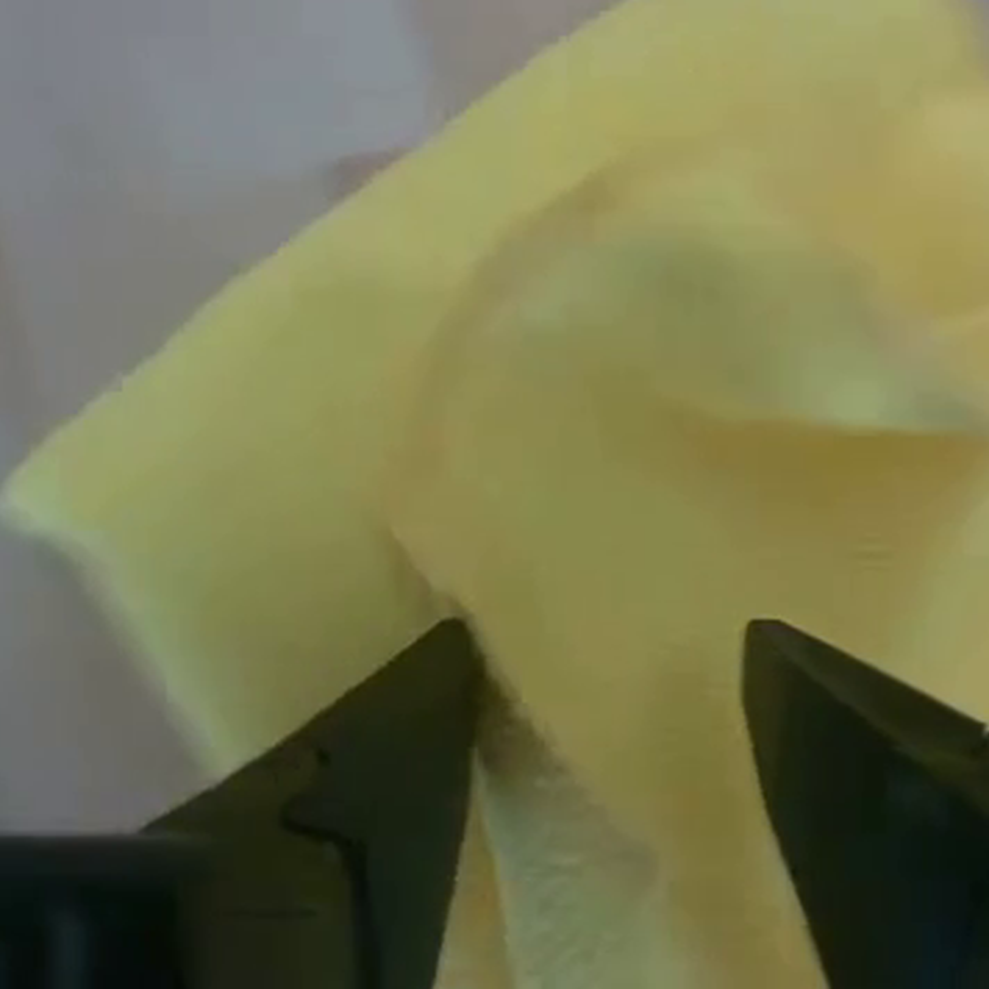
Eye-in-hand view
In the wrist camera's image, what's the vertical gap between the yellow towel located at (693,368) and the gripper's pointing direction?
[a] 2.9 cm up
[b] 2.9 cm down

[a] 2.9 cm up

How far should the hand move laterally to line up with the yellow towel, in cm?

1.2 cm to the right.

how much further does the gripper need to advance to be level with the yellow towel
[a] 0.8 cm
[b] 0.5 cm
[c] 2.5 cm
[d] 1.4 cm

[c] 2.5 cm

